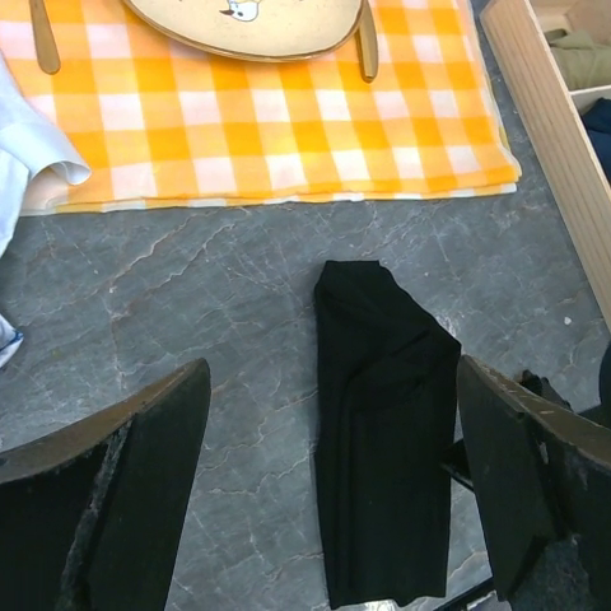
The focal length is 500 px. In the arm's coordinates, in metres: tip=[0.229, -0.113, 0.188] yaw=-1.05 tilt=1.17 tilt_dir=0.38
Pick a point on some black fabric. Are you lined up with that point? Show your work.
Black fabric: at (386, 359)
Going straight down, the gripper lands at: (243, 408)
Gap right in the picture ≈ 0.098 m
Gap up in the picture ≈ 0.036 m
Picture right, in the arm's axes = (cos(yaw), sin(yaw)) = (cos(-1.05), sin(-1.05)) = (0.498, -0.867)
Picture up, in the arm's axes = (-sin(yaw), cos(yaw)) = (0.867, 0.498)
Move = gap right × picture right + gap up × picture up = 0.098 × (0.498, -0.867) + 0.036 × (0.867, 0.498) = (0.080, -0.067) m
Target = tip + move = (0.229, -0.113) + (0.080, -0.067) = (0.309, -0.180) m
Distance to move = √(0.080² + (-0.067)²) = 0.104 m
Lined up (within 0.02 m)? 0.104 ≥ 0.02, so no
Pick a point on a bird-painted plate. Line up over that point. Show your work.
Bird-painted plate: at (264, 31)
Going straight down, the gripper lands at: (243, 408)
Gap right in the picture ≈ -0.002 m
Gap up in the picture ≈ 0.268 m
Picture right, in the arm's axes = (cos(yaw), sin(yaw)) = (cos(-1.05), sin(-1.05)) = (0.498, -0.867)
Picture up, in the arm's axes = (-sin(yaw), cos(yaw)) = (0.867, 0.498)
Move = gap right × picture right + gap up × picture up = -0.002 × (0.498, -0.867) + 0.268 × (0.867, 0.498) = (0.231, 0.135) m
Target = tip + move = (0.229, -0.113) + (0.231, 0.135) = (0.460, 0.022) m
Distance to move = √(0.231² + 0.135²) = 0.268 m
Lined up before moving (within 0.02 m)? 0.268 ≥ 0.02, so no
